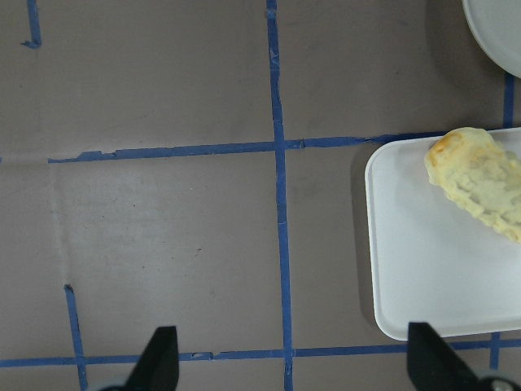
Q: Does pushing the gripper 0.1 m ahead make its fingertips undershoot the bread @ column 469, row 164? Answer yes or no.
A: Yes.
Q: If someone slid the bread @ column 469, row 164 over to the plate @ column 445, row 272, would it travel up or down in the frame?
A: Down.
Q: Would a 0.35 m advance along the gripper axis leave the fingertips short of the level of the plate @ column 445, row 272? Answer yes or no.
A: No.
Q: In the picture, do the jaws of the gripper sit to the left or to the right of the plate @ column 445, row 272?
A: Left.
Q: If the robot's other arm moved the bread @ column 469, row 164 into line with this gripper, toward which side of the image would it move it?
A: Left.
